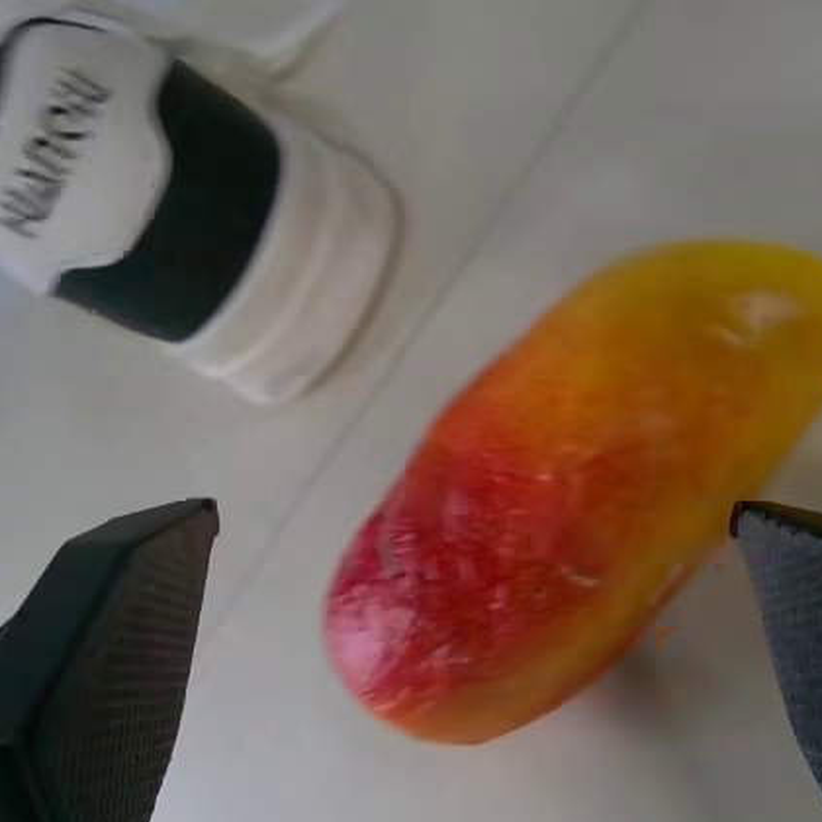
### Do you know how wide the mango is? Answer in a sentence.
The real-world width of the mango is close to 0.047m.

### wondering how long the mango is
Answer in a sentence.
Measured end to end, the mango is approximately 0.102m.

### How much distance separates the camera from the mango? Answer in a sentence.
The mango is at a depth of 0.114m.

